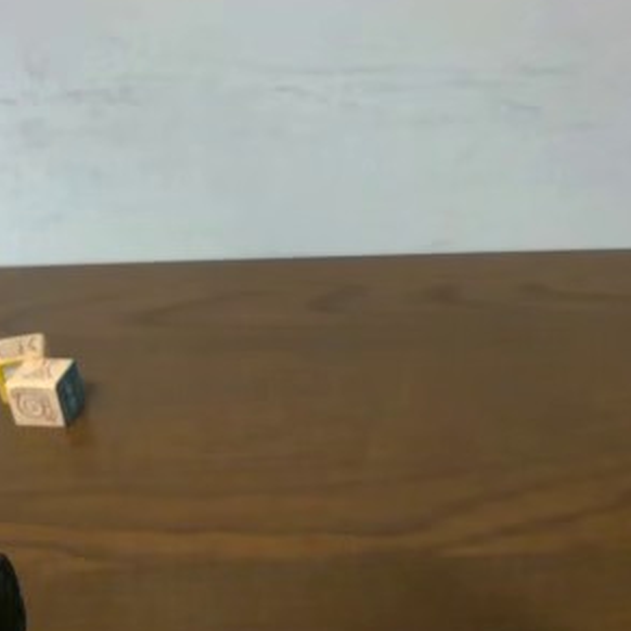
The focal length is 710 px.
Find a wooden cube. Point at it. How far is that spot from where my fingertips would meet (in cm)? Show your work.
Where the fingertips would meet: at (354, 613), depth ≈ 9.5 cm
Wooden cube: at (46, 382), depth ≈ 39.1 cm
Forward = object depth - fingertip depth = 39.1 - 9.5 = 29.6 cm
Right of the fingertips ≈ -17.2 cm
Down from the fingertips ≈ -1.9 cm
Straight-line distance = √(forward² + right² + down²) = √(29.6² + (-17.2)² + (-1.9)²) = 34.3 cm
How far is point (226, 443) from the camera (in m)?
0.39
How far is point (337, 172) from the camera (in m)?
0.57
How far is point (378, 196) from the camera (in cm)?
57.9
